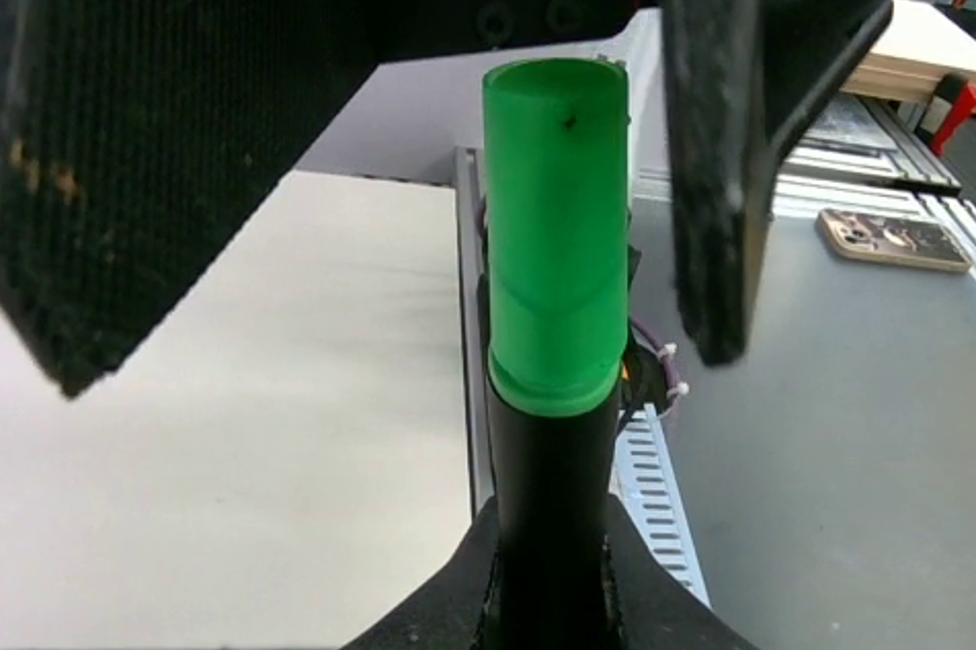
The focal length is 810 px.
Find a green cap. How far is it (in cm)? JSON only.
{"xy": [556, 113], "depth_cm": 7.3}
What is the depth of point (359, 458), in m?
0.479
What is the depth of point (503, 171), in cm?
7.8
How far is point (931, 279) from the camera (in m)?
0.774
